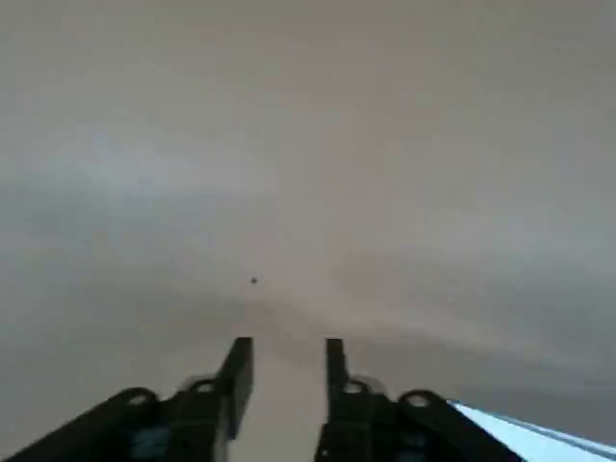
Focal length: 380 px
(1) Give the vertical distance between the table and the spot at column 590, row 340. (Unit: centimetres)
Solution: 0.0 cm
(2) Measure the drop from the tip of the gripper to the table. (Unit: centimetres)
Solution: 7.5 cm
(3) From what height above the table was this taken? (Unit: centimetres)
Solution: 23.0 cm
